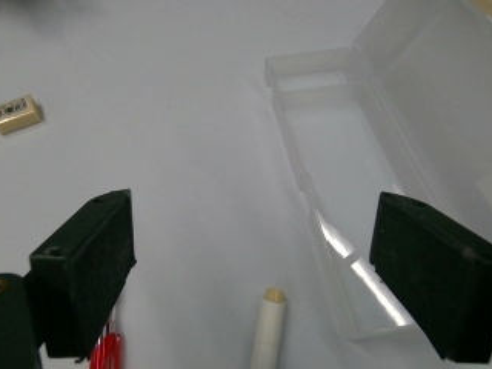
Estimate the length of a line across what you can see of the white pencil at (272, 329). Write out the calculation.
Real span ~ 1.3 cm
Edge pixels: (257, 327), (281, 331)
Span in the image = sqrt((281 - 257)**2 + (331 - 327)**2) = 24 px
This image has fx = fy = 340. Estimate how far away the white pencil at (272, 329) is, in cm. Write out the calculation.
Depth = focal length * real span / span in the image = 340 * 1.3 / 24 = 18.4 cm
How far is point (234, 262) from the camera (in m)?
0.200
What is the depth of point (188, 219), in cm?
21.7
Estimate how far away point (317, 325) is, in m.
0.179
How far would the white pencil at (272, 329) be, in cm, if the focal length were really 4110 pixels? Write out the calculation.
Depth = focal length * real span / span in the image = 4110 * 1.3 / 24 = 222.6 cm
